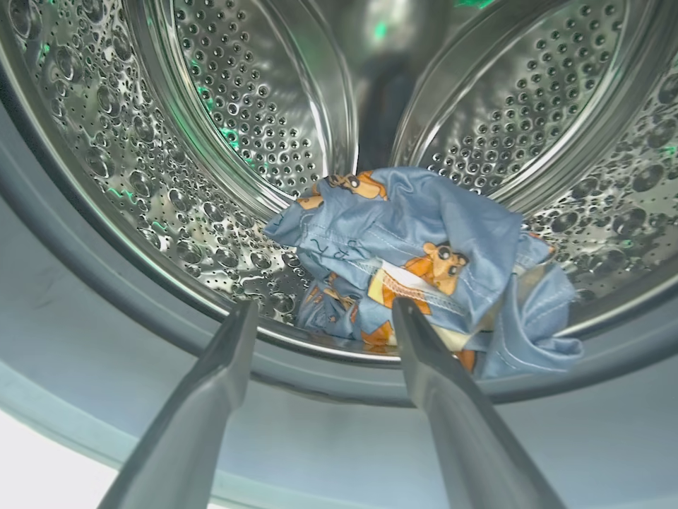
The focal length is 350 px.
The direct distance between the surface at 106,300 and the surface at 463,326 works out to 14.4 cm.
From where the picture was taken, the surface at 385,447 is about 12.7 cm away.
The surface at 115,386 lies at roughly 11.1 cm from the camera.
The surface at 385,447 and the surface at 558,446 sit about 6.0 cm from each other.
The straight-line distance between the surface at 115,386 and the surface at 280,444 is 6.3 cm.
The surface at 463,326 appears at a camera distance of 14.1 cm.
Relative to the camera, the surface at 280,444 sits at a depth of 12.4 cm.
